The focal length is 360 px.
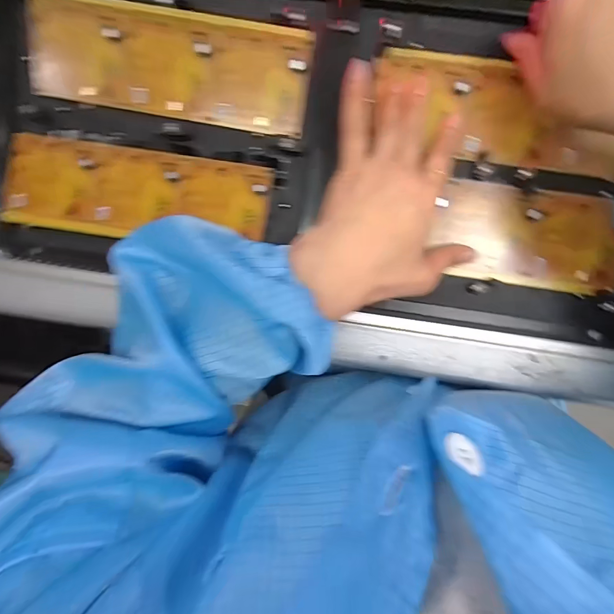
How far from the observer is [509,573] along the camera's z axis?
12.0cm

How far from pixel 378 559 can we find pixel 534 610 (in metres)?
0.054

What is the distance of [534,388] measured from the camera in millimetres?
283

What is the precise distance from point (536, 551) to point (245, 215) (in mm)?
263

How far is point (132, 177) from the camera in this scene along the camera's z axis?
11.69 inches

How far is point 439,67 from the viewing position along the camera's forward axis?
0.274 metres

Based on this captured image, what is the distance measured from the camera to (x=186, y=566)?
7.19 inches

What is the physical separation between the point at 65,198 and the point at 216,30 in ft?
0.574

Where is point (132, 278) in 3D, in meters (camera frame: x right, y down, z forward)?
(-0.109, -0.017, 0.228)

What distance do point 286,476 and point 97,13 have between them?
1.157ft

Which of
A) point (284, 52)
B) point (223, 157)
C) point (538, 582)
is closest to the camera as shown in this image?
point (538, 582)

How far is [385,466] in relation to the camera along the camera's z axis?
0.172 meters

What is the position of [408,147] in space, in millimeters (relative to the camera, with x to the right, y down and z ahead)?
(71, -110, 254)

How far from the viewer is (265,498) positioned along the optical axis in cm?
18.1

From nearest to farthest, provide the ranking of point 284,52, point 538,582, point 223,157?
point 538,582
point 284,52
point 223,157

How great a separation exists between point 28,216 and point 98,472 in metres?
0.220

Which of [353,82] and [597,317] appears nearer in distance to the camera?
[353,82]

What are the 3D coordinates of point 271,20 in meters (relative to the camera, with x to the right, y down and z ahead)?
(-0.025, -0.207, 0.271)

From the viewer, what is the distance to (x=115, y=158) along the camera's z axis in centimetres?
29.7

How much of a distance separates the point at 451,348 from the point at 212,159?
24.8cm

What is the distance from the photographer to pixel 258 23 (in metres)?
0.271

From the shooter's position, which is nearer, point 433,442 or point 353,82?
point 433,442

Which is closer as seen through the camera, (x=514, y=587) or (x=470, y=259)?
(x=514, y=587)
